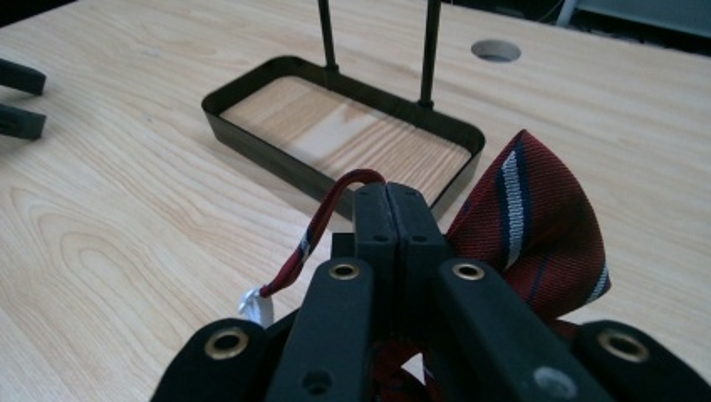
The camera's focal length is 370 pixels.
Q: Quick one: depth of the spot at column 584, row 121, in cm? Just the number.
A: 29.2
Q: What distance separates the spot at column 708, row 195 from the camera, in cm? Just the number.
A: 23.7
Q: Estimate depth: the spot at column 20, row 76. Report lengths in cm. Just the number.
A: 33.5
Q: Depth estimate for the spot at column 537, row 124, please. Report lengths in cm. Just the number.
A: 29.1
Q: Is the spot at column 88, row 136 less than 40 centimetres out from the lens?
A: Yes.
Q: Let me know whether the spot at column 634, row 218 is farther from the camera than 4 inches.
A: Yes.
